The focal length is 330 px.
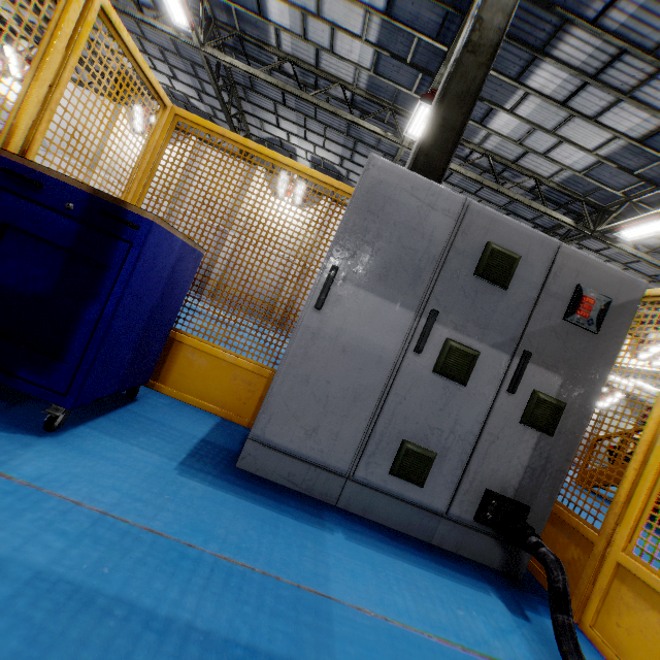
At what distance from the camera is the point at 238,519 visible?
1637 millimetres

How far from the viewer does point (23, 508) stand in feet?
3.94

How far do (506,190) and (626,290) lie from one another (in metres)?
11.5

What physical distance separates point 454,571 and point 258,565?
1289 mm

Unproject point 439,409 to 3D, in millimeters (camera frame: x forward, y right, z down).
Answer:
(2152, 716, 521)

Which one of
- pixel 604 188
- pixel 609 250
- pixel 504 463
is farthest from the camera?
pixel 609 250

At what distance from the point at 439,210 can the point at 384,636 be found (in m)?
2.21

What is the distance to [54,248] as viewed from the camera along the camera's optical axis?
1.67m

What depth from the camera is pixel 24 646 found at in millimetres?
832

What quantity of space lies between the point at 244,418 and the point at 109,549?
1.65 meters

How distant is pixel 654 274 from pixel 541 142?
972cm

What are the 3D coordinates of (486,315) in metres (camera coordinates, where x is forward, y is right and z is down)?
(2.16, 1.02, -0.10)

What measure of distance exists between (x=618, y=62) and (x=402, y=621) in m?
11.3

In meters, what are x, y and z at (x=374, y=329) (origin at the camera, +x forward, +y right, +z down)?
(2.12, 0.29, 0.00)

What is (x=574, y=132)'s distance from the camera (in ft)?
31.5

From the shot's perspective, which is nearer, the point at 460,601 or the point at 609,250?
the point at 460,601

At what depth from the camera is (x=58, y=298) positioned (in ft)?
5.48

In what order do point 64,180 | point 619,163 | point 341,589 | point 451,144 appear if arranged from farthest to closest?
point 619,163
point 451,144
point 64,180
point 341,589

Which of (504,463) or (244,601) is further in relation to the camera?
(504,463)

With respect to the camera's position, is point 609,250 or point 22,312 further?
point 609,250

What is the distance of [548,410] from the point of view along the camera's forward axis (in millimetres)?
2166

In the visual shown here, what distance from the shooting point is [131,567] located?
1154mm

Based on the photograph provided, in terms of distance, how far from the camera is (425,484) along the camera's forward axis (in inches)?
84.9
